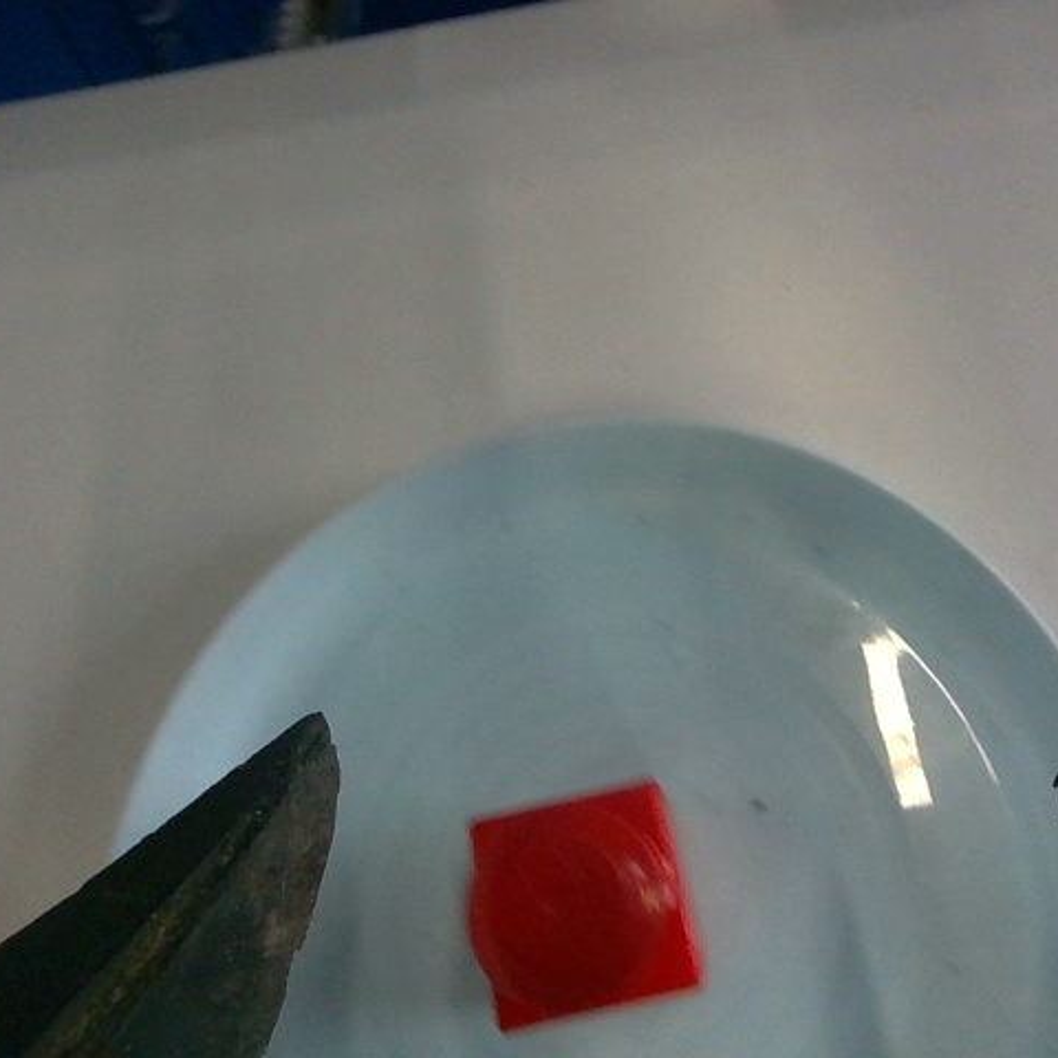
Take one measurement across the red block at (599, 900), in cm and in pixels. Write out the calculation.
Real size: about 3.1 cm
Edges: (467, 932), (684, 881)
Size in the image = sqrt((684 - 467)^2 + (932 - 881)^2) = 223 px
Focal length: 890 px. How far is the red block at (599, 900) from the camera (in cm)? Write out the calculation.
Distance from the camera = focal length * real size / size in the image = 890 * 3.1 / 223 = 12.4 cm
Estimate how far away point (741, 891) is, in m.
0.17
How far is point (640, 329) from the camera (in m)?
0.22
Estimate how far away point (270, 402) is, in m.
0.22
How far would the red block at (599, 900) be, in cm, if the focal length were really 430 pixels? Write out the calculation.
Distance from the camera = focal length * real size / size in the image = 430 * 3.1 / 223 = 6.0 cm
